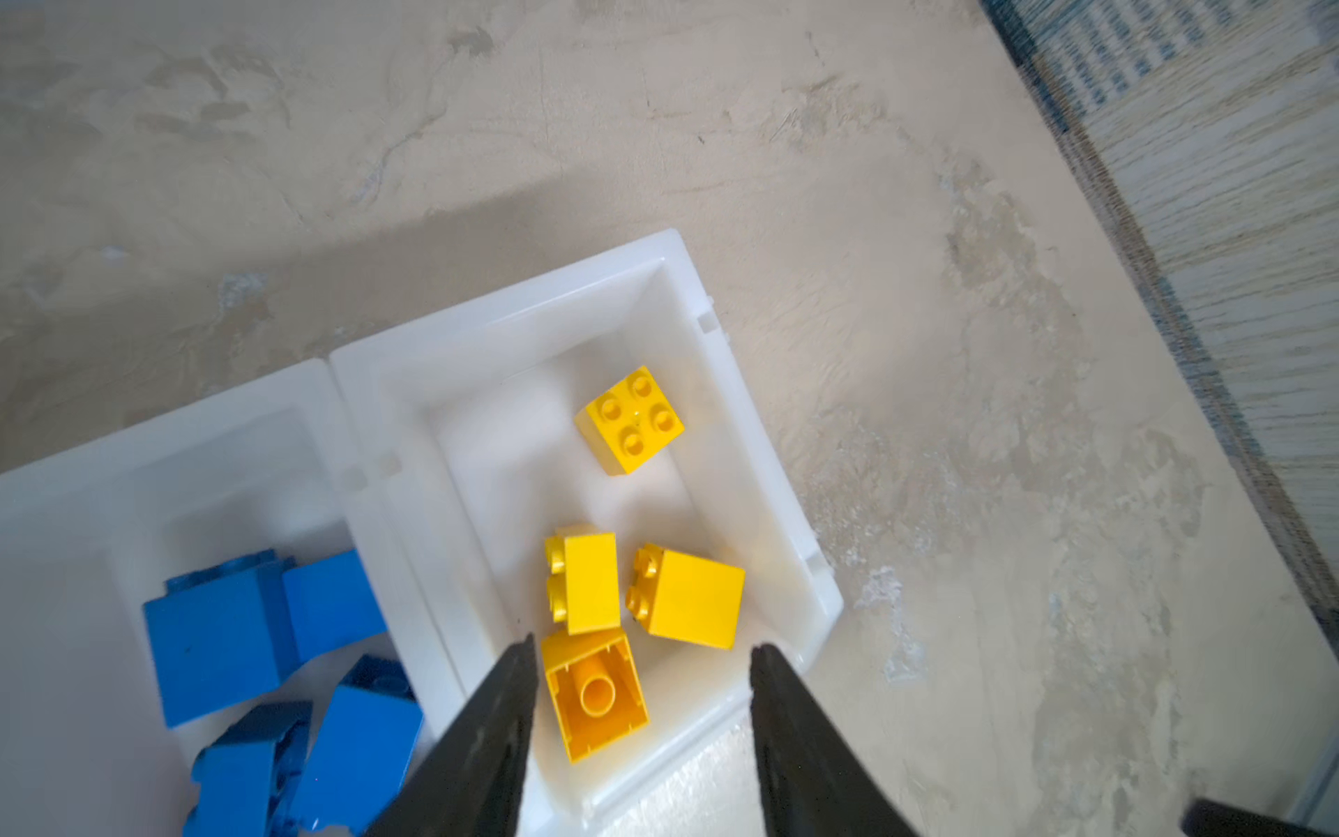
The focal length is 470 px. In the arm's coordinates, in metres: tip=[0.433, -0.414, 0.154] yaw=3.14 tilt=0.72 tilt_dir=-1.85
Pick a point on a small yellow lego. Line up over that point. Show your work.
Small yellow lego: pixel (588, 664)
Where the gripper would land: (589, 606)
Gap right in the image: about 0.001 m
Gap up in the image: about -0.021 m
Image right, in the arm's axes = (cos(yaw), sin(yaw)) = (cos(3.14), sin(3.14)) = (-1.000, 0.002)
Image up, in the arm's axes = (-sin(yaw), cos(yaw)) = (-0.002, -1.000)
Move = gap right * image right + gap up * image up = 0.001 * (-1.000, 0.002) + (-0.021) * (-0.002, -1.000) = (-0.001, 0.021) m
Goal = tip + move = (0.433, -0.414) + (-0.001, 0.021) = (0.432, -0.393) m
Distance to move = sqrt((-0.001)^2 + 0.021^2) = 0.021 m
Lined up already (within 0.02 m)? 0.021 >= 0.02, so no
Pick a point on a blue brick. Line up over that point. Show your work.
Blue brick: pixel (332, 602)
Where the gripper would land: (589, 606)
Gap right in the image: about -0.093 m
Gap up in the image: about 0.000 m
Image right, in the arm's axes = (cos(yaw), sin(yaw)) = (cos(3.14), sin(3.14)) = (-1.000, 0.002)
Image up, in the arm's axes = (-sin(yaw), cos(yaw)) = (-0.002, -1.000)
Move = gap right * image right + gap up * image up = -0.093 * (-1.000, 0.002) + 0.000 * (-0.002, -1.000) = (0.093, 0.000) m
Goal = tip + move = (0.433, -0.414) + (0.093, 0.000) = (0.526, -0.414) m
Distance to move = sqrt(0.093^2 + 0.000^2) = 0.093 m
Lined up already (within 0.02 m)? 0.093 >= 0.02, so no
